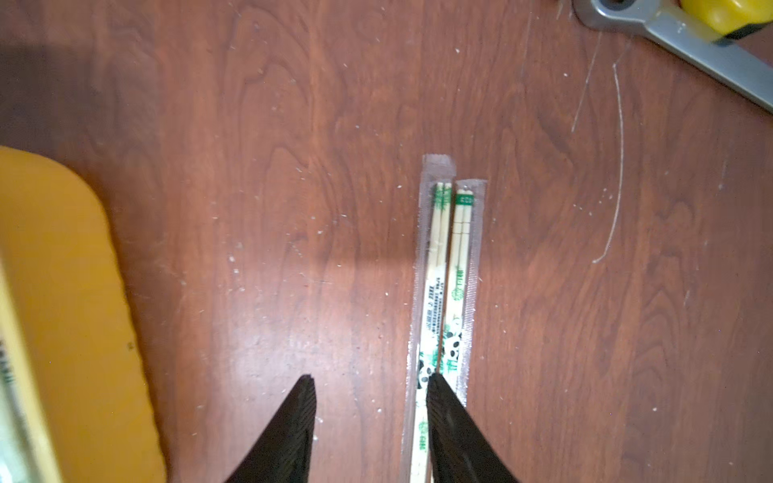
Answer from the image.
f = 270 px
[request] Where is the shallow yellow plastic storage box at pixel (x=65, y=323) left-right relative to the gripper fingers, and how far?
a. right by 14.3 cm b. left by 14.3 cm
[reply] b. left by 14.3 cm
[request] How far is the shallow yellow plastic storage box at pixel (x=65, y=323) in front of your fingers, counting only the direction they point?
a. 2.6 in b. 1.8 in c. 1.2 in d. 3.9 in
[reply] c. 1.2 in
